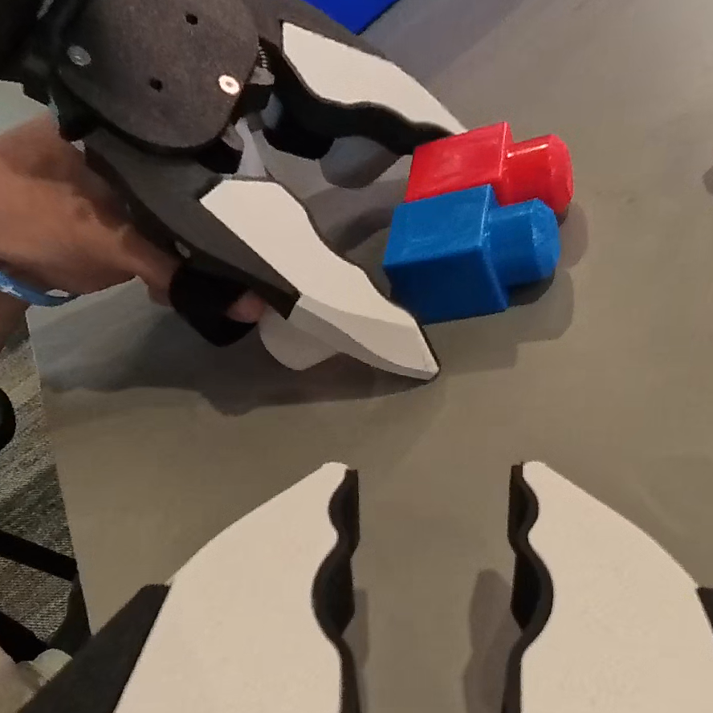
The nearer to the camera, of point <409, 326> and point <428, 556>, is point <428, 556>.
The vector from point <435, 117> to point <243, 142> has a length of 7.9 cm.
Measured from the camera, point <302, 592> is 8.7 cm away.
From the viewpoint of this photo, point <435, 117> is 27.8 cm away.
